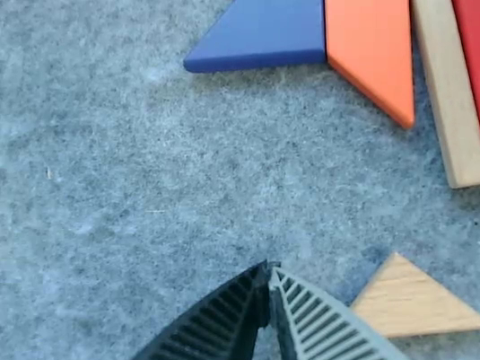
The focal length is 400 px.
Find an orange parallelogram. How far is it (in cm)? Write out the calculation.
Location: (368, 30)
Endpoints: (331, 65), (411, 61)
Size in the image = √((411 - 331)² + (65 - 61)²) = 80 px
Physical size ≈ 2.3 cm
Distance from the camera = focal length · physical size / size in the image = 400 · 2.3 / 80 = 11.5 cm
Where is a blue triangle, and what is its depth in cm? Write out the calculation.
Location: (260, 32)
Endpoints: (203, 37), (323, 28)
Size in the image = √((323 - 203)² + (37 - 28)²) = 120 px
Physical size ≈ 3.8 cm
Distance from the camera = focal length · physical size / size in the image = 400 · 3.8 / 120 = 12.7 cm
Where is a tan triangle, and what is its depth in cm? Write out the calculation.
Location: (401, 302)
Endpoints: (408, 335), (444, 287)
Size in the image = √((444 - 408)² + (335 - 287)²) = 60 px
Physical size ≈ 1.7 cm
Distance from the camera = focal length · physical size / size in the image = 400 · 1.7 / 60 = 11.3 cm
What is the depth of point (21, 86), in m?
0.143
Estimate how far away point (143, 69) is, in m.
0.137
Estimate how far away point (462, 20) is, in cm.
11.6
